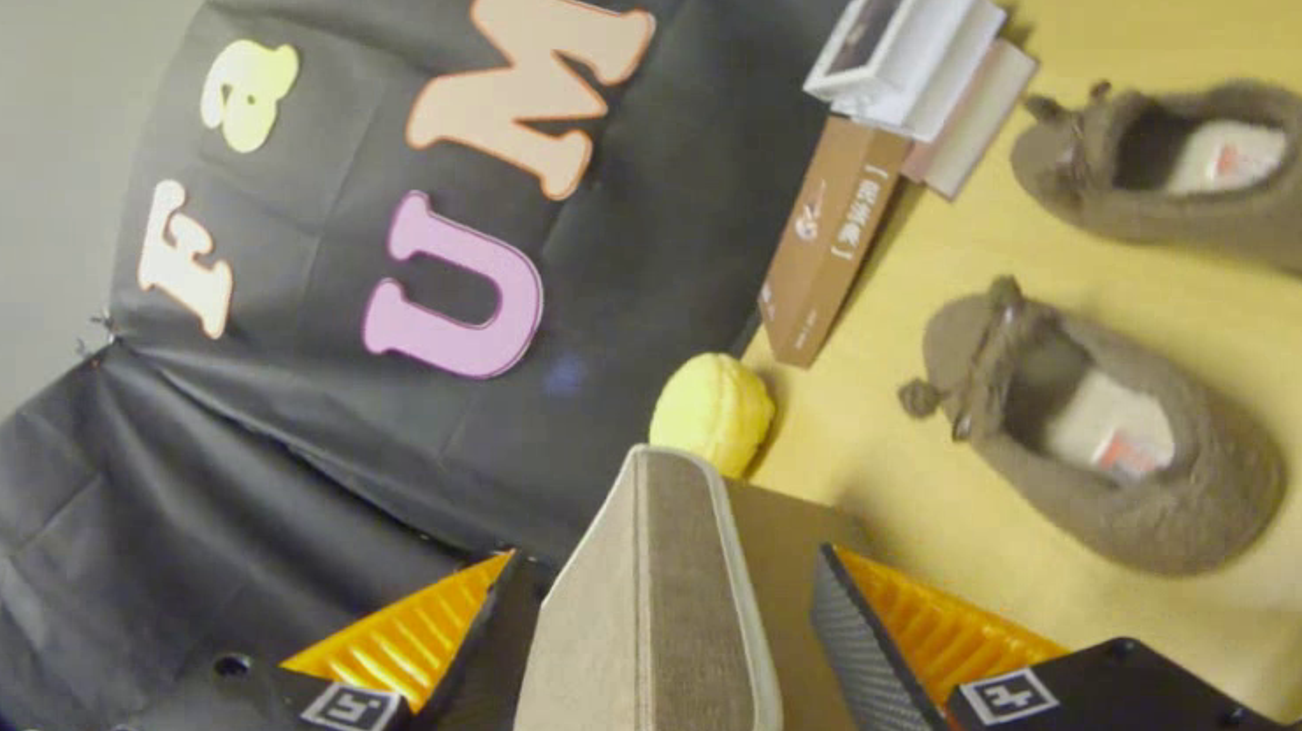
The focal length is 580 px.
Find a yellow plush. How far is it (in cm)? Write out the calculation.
Location: (712, 406)
Edges: (664, 388), (766, 432)
Size in the image = sqrt((766 - 664)^2 + (432 - 388)^2) = 111 px
Physical size: about 11.6 cm
Distance = focal length * physical size / size in the image = 580 * 11.6 / 111 = 60.6 cm
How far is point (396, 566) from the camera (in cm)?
88.2
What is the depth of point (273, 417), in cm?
96.0
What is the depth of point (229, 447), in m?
0.88
